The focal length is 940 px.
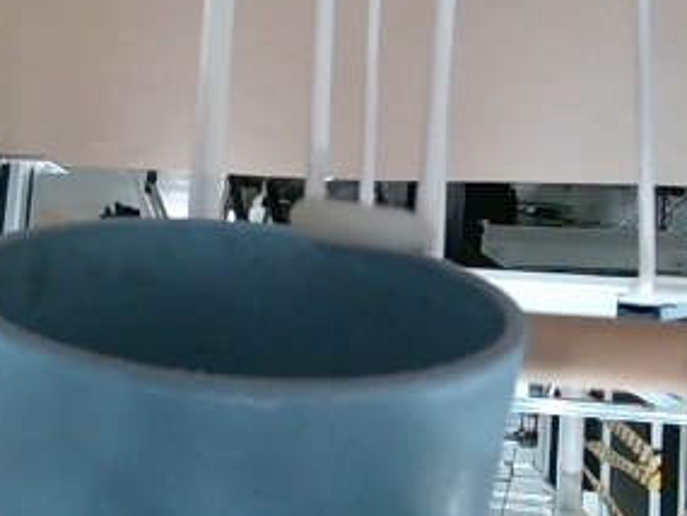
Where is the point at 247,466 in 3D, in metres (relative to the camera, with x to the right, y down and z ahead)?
(-0.009, 0.020, 0.091)

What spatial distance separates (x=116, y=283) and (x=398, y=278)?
45 mm

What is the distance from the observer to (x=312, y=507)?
94mm

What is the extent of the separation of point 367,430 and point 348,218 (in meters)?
0.064

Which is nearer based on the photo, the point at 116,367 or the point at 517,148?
the point at 116,367

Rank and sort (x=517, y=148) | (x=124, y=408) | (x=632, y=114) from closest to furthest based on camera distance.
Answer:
(x=124, y=408) < (x=632, y=114) < (x=517, y=148)

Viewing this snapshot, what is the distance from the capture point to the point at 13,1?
1.581ft

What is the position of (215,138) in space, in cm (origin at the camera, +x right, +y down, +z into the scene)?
(-2.7, -2.5, 19.5)

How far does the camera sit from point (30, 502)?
0.097 metres

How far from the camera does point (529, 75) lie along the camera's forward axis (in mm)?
558

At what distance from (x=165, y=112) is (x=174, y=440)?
0.627 m

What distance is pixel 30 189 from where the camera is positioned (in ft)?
3.022

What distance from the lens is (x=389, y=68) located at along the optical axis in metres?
0.557

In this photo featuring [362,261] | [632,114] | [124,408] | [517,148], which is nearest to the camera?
[124,408]

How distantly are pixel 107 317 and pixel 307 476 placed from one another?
0.067 m

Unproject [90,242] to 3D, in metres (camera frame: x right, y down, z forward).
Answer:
(-0.040, -0.002, 0.144)

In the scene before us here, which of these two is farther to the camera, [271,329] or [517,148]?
[517,148]

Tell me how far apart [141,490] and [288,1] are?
400mm

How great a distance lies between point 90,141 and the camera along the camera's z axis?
0.800 m

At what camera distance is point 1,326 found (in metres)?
0.095

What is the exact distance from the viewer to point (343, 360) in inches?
6.19

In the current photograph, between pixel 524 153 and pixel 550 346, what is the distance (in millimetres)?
590
